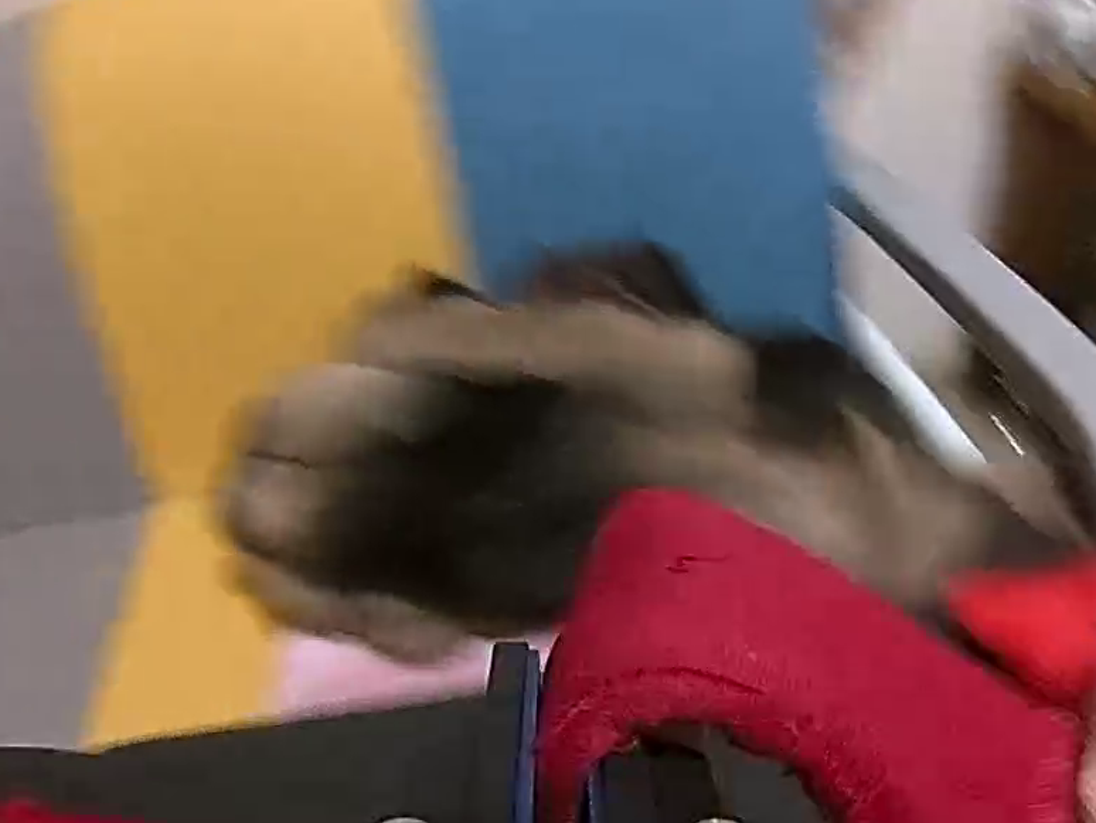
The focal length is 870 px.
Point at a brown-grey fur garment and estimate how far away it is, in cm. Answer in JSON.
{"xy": [422, 495], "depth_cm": 57.9}
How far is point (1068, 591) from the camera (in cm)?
34.2
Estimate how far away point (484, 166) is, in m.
0.781
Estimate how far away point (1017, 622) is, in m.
0.335
